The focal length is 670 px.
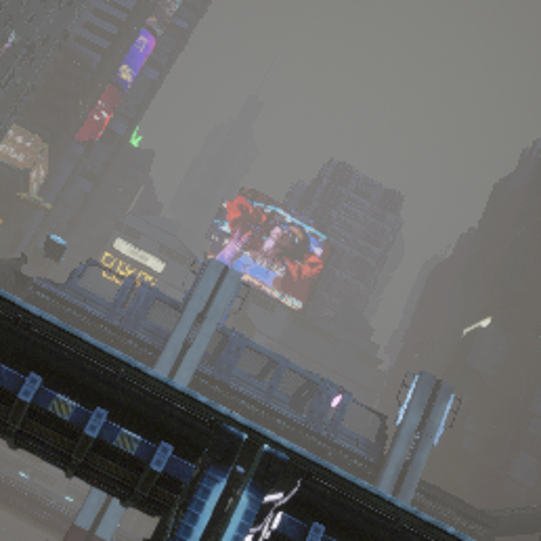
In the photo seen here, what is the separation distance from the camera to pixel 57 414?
445 inches

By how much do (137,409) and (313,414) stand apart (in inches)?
1128

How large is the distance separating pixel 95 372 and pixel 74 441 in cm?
134

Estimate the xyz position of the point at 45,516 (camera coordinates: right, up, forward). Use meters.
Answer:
(-19.92, -21.88, 54.49)

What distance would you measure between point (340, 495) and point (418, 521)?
1559 mm

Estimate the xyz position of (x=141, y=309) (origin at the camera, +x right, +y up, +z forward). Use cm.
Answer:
(-755, -236, 3832)

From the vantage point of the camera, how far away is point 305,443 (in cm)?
3883

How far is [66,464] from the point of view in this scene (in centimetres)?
1205

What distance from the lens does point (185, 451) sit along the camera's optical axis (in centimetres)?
1201

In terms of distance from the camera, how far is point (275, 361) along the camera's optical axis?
39.9 metres

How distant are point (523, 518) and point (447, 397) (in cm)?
882

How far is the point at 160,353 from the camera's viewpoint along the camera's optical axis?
1480 inches

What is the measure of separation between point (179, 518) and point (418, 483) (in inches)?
1200

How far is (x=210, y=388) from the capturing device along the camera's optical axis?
38096 millimetres

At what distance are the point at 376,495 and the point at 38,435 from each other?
248 inches

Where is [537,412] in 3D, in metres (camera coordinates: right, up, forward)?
(28.50, -16.34, 79.08)

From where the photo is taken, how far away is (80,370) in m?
11.5

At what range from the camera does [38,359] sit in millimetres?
11422
